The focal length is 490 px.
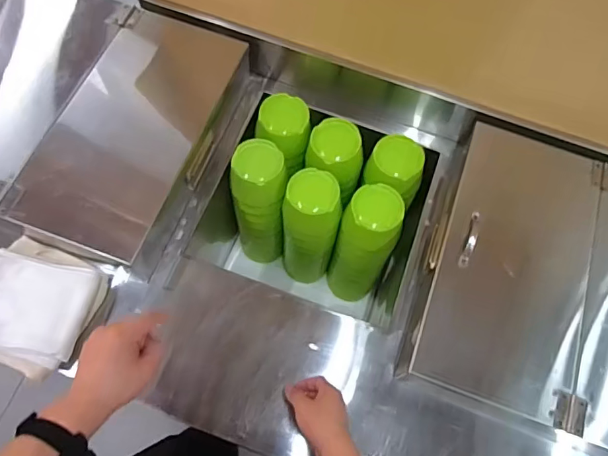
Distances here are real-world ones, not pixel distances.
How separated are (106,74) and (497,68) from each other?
64.7 cm

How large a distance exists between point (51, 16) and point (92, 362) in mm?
1629

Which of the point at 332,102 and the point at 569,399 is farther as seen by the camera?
the point at 332,102

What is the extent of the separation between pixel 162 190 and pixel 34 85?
147.9 centimetres

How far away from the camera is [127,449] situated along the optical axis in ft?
2.564

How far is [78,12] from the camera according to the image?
1764 mm

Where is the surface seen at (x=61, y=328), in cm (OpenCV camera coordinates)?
(-35.0, 14.4, 70.4)

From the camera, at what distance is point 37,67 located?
1879 millimetres

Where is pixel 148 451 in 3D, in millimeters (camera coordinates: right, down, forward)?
(-251, 359, 786)

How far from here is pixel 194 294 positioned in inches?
29.67

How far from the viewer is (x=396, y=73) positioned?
848 millimetres

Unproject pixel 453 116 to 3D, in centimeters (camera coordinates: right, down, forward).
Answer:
(31.7, -23.6, 102.6)

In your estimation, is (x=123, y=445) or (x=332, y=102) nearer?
(x=123, y=445)

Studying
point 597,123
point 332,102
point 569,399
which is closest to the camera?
point 569,399

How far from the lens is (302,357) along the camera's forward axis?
74.7cm

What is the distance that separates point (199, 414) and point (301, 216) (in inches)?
14.40

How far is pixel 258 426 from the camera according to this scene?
0.718 m

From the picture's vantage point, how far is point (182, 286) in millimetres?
763

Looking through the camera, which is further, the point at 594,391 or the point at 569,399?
the point at 594,391

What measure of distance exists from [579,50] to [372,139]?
1.128 feet

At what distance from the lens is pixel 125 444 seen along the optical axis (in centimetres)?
78.1

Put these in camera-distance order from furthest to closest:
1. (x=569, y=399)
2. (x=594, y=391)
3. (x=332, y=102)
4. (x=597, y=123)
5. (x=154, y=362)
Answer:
1. (x=594, y=391)
2. (x=332, y=102)
3. (x=597, y=123)
4. (x=569, y=399)
5. (x=154, y=362)

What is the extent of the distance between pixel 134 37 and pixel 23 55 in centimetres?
130.3
